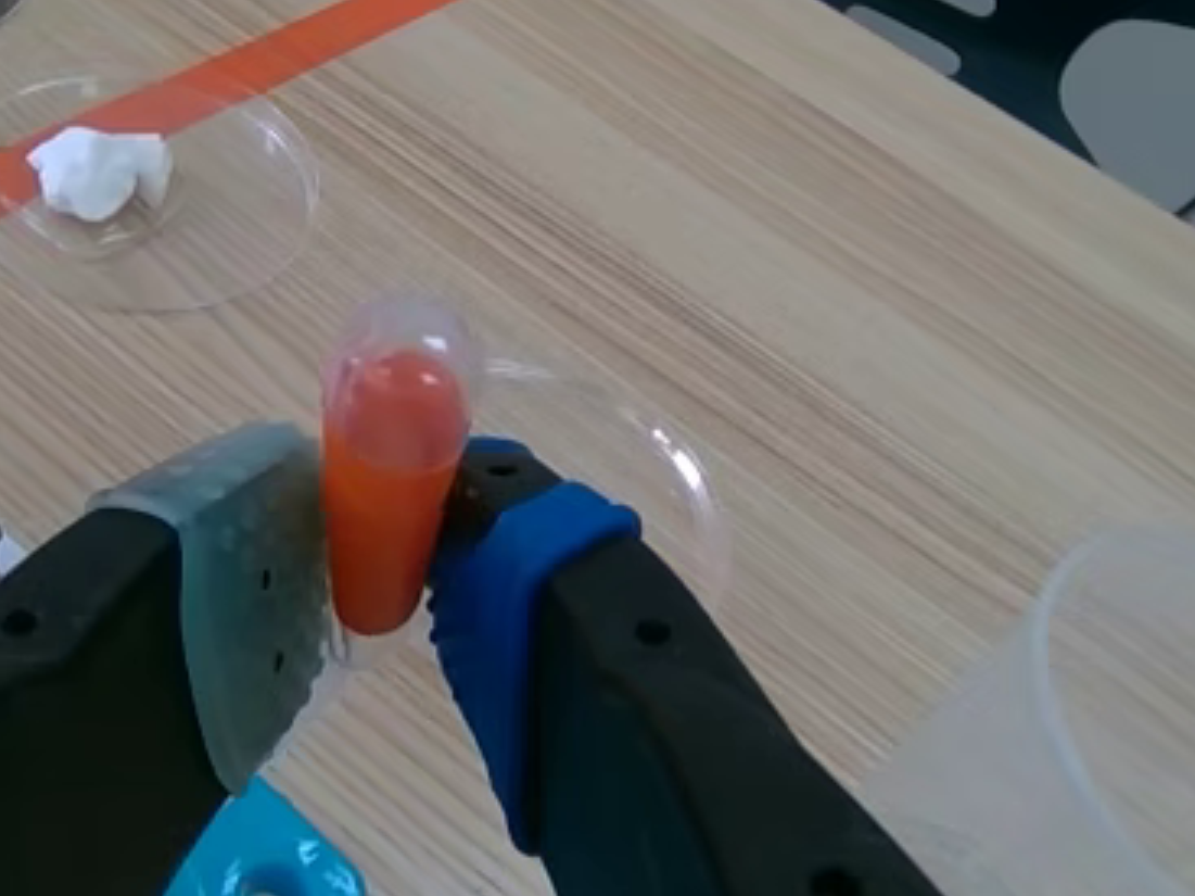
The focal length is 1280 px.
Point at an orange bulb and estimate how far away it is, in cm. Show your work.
Pixel: (385, 496)
Edges: (320, 490), (450, 490)
Span in pixels = 450 - 320 = 130 px
Real span ~ 1.1 cm
Depth = focal length * real span / span in pixels = 1280 * 1.1 / 130 = 10.8 cm
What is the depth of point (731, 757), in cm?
7.4
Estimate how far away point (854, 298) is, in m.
0.38
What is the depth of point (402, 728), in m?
0.25
